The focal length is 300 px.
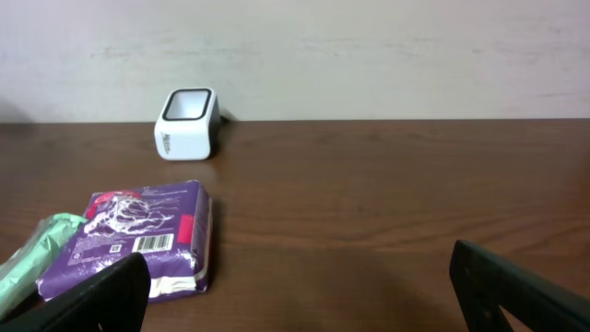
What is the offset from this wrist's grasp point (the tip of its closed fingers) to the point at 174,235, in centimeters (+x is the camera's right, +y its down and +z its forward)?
(-10.5, 2.8, 17.2)

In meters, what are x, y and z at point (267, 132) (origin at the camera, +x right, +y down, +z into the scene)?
(-0.047, -0.063, 0.579)

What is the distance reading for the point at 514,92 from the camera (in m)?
0.559

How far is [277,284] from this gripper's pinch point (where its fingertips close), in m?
0.207

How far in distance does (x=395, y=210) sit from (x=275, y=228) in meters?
0.150

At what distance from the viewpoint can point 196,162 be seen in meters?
0.489

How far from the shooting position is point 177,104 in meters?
0.507

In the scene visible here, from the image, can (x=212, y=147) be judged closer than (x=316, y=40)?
Yes

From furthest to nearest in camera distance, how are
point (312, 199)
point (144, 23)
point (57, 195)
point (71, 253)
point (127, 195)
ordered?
1. point (144, 23)
2. point (57, 195)
3. point (312, 199)
4. point (127, 195)
5. point (71, 253)

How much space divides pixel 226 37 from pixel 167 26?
110 millimetres

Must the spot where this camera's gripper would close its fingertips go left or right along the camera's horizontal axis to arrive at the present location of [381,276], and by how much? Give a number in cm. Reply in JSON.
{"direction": "right", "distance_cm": 8.6}

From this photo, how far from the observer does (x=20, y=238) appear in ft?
1.156

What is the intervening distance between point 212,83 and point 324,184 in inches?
12.92

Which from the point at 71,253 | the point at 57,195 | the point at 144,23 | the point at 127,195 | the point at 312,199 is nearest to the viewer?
the point at 71,253

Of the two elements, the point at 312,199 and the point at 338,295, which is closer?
the point at 338,295

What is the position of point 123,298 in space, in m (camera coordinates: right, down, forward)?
(-0.046, 0.037, 0.081)

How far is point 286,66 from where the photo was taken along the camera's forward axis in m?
0.567

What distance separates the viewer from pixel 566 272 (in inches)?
11.13

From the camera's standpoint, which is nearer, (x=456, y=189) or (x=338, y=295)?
(x=338, y=295)

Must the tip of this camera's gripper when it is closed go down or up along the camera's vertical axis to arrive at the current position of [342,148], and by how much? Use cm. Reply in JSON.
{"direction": "up", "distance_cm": 6.3}

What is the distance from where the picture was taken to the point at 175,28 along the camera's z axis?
1.792ft

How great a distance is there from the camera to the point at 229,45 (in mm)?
555

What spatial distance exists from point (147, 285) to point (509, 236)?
0.368 m

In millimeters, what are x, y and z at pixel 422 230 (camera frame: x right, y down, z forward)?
(148, 74, 339)

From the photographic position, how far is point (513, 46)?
20.40 inches

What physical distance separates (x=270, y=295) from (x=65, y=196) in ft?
1.126

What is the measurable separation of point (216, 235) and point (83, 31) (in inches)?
19.88
